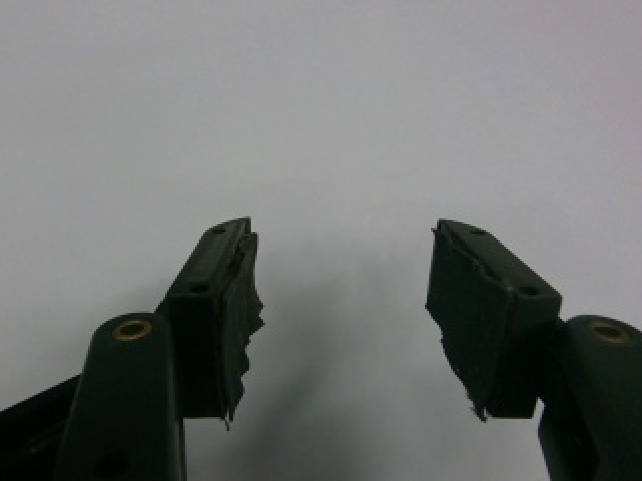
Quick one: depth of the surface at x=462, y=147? about 192 mm
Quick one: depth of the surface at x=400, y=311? about 149 mm
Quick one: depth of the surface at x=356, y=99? about 205 mm
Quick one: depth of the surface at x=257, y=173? about 177 mm
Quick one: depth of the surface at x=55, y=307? about 142 mm
